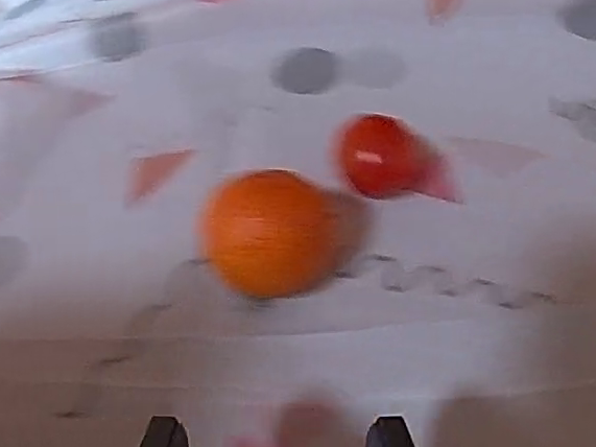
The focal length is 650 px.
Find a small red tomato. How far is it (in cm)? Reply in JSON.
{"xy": [379, 156], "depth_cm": 20.7}
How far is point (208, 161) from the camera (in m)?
0.244
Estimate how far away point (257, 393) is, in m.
0.171
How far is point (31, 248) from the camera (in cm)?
22.3
